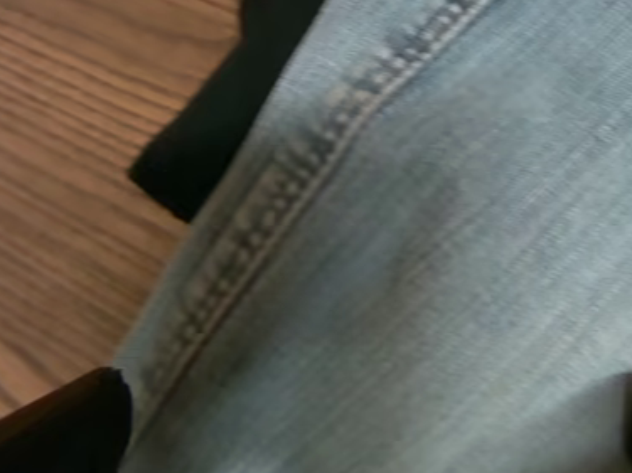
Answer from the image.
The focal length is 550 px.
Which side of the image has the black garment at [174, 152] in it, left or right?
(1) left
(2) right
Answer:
1
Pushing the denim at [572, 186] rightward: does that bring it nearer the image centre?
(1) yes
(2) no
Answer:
2
